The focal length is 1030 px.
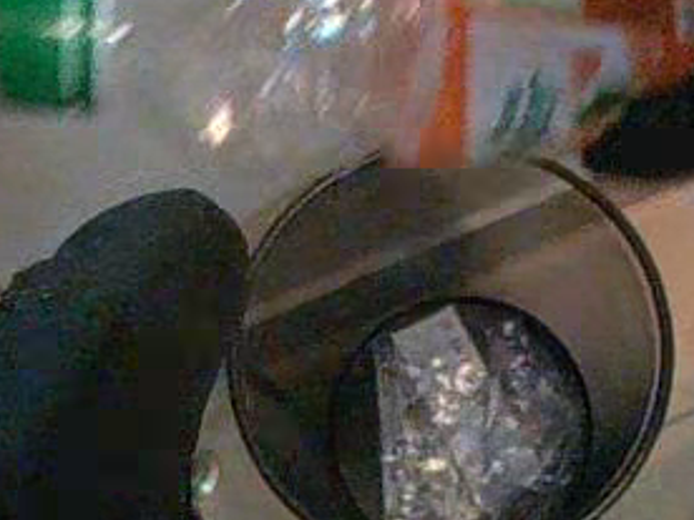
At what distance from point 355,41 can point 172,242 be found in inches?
4.47

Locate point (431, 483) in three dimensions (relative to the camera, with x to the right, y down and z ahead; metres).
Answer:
(0.064, 0.164, 0.783)

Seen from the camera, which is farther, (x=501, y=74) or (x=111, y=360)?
(x=501, y=74)

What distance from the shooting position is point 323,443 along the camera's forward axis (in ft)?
2.577

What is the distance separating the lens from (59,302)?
8.0cm

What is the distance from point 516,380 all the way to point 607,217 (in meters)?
0.191

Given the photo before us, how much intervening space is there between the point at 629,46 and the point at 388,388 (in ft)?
2.069

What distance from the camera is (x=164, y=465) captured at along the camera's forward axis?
0.087 metres

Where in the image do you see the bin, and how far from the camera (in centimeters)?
[657,317], 61.6 centimeters

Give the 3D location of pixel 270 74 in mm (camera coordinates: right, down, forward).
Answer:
(-14, -36, 201)

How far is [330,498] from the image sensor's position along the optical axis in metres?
0.738

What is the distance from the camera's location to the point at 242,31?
20.1 centimetres

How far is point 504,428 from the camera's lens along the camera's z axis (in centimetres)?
78.5

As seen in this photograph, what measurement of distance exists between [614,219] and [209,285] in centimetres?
57.2

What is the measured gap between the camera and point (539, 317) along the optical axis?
0.787m

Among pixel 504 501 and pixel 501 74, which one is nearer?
pixel 501 74

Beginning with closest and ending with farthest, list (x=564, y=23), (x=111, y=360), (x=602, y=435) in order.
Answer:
(x=111, y=360) → (x=564, y=23) → (x=602, y=435)

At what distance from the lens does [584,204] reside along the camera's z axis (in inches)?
26.56
